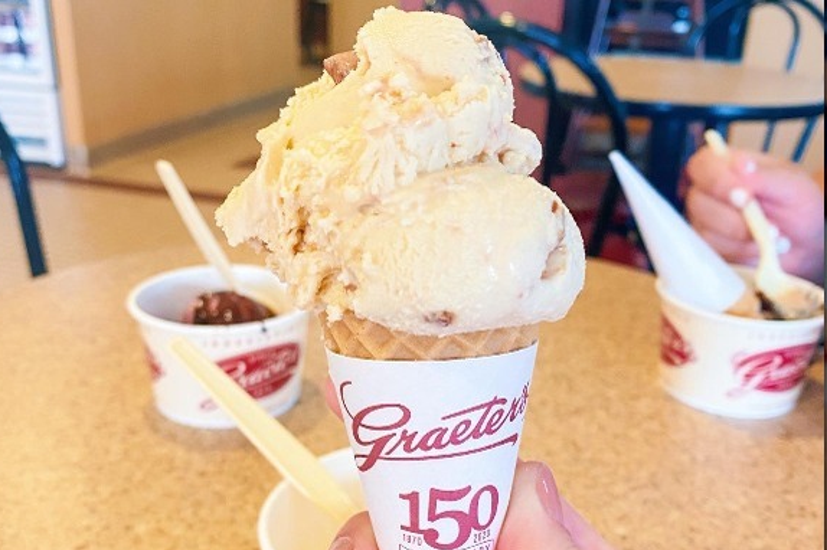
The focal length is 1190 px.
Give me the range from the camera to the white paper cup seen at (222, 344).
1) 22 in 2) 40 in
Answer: 1) 22 in
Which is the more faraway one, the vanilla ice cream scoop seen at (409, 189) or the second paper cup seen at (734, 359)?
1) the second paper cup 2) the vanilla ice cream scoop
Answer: 1) the second paper cup
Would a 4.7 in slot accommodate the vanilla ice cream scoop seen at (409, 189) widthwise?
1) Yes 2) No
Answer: 1) Yes
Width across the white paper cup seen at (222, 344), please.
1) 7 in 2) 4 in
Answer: 2) 4 in
